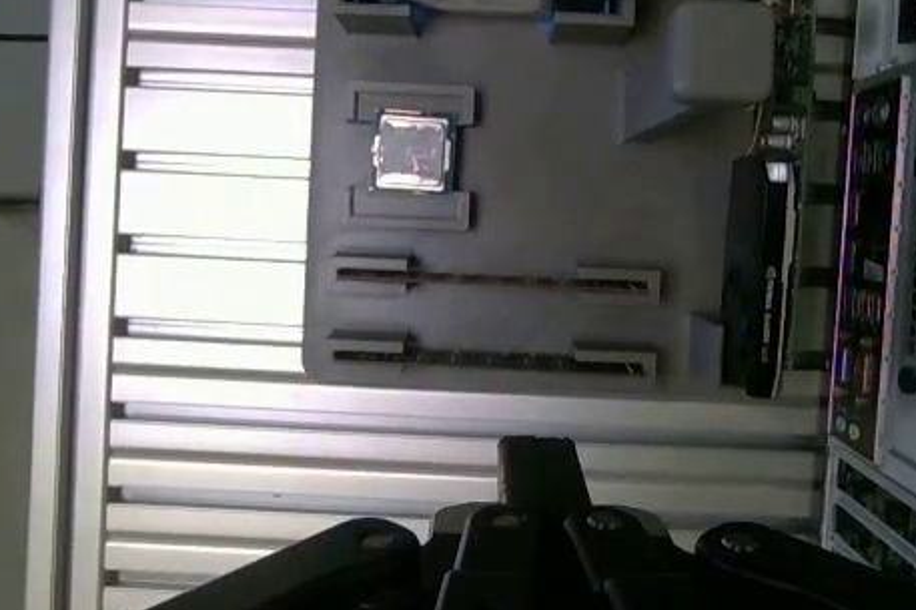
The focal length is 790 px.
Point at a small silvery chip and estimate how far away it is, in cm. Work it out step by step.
Position in the image: (411, 153)
Opposite edges: (371, 150), (451, 154)
Apparent span = sqrt((451 - 371)^2 + (154 - 150)^2) = 80 px
True span ≈ 3.5 cm
Distance from the camera = focal length * true span / apparent span = 790 * 3.5 / 80 = 34.6 cm
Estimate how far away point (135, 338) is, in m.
0.372
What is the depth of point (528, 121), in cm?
36.2
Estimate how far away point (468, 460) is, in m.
0.372
